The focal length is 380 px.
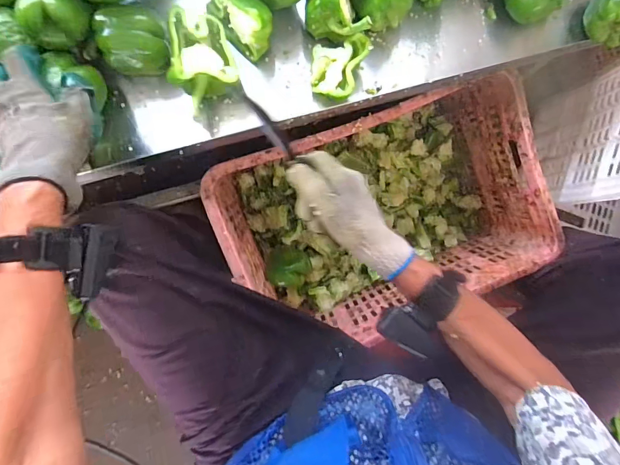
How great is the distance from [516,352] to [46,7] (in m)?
0.573

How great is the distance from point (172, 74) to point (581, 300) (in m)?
0.640

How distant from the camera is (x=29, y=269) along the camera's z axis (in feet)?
1.055

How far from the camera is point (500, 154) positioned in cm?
66.1

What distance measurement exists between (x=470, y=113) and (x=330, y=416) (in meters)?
0.590

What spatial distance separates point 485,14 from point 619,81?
342 mm

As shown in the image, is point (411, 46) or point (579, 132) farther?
point (579, 132)

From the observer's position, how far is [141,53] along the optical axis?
1.454 feet

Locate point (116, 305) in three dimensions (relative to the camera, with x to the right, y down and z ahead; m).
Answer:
(-0.193, 0.072, 0.415)

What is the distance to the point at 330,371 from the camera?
0.512 meters

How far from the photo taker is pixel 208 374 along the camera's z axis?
44.5cm

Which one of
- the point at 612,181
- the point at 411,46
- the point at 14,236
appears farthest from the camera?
the point at 612,181

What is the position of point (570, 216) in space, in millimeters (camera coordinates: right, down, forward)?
(641, -39, 881)

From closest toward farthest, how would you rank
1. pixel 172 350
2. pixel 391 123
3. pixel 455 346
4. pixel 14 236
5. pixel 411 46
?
pixel 14 236, pixel 455 346, pixel 172 350, pixel 411 46, pixel 391 123

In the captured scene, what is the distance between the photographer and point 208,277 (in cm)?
45.6

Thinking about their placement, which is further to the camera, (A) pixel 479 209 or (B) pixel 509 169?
(A) pixel 479 209

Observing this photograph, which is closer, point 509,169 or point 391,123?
point 509,169

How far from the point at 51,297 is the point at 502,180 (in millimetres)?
690

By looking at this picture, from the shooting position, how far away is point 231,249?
567 millimetres

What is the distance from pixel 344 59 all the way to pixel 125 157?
303 millimetres

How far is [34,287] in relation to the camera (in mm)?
319

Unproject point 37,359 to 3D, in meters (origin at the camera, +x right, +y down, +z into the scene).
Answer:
(-0.199, 0.092, 0.311)

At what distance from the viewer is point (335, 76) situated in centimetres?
46.8
